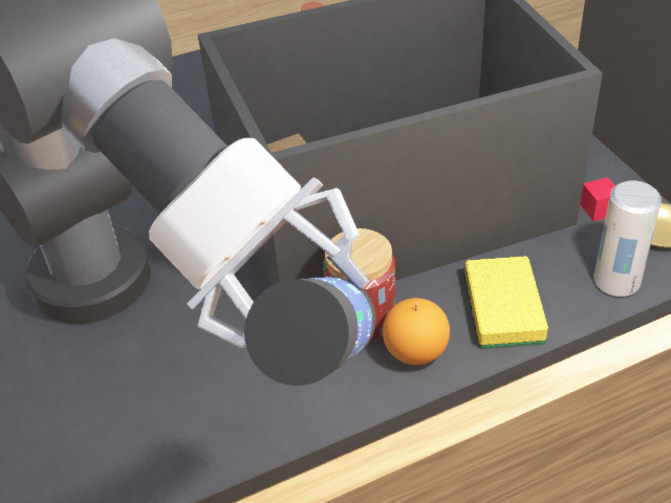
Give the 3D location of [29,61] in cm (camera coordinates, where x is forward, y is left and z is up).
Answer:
(60.8, 19.8, 12.3)

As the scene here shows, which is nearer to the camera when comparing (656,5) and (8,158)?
(8,158)

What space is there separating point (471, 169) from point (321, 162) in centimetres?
18.1

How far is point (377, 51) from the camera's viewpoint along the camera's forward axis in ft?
3.83

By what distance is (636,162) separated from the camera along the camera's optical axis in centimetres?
178.8

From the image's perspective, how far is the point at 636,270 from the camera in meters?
1.01

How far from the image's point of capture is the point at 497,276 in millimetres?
1040

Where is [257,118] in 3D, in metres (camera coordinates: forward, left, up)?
(1.171, 0.098, 0.167)

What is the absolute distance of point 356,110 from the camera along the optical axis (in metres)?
1.22

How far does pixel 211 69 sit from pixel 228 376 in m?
0.35

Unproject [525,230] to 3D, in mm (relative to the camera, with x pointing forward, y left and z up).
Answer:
(1106, -229, 26)

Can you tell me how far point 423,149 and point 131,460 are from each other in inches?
16.95

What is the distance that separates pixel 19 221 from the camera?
38.42 inches

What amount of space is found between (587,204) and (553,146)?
14.5 cm

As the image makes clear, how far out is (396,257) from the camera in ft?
3.47

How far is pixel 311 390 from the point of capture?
38.34 inches

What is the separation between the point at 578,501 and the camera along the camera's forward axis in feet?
1.94

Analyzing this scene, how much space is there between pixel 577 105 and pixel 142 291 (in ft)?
1.76

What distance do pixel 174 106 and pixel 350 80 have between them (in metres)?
0.57
